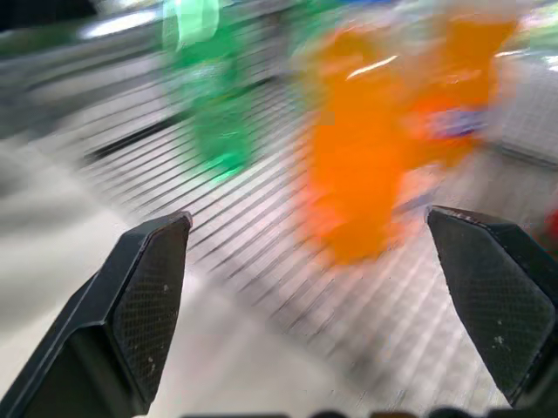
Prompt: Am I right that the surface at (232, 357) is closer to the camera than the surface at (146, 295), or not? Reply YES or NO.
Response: NO

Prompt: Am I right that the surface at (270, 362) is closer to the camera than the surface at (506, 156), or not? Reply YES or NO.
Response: YES

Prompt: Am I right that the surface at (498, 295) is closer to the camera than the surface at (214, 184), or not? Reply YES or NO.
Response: YES

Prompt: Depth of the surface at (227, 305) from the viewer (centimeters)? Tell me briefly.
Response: It's about 19.6 cm away.

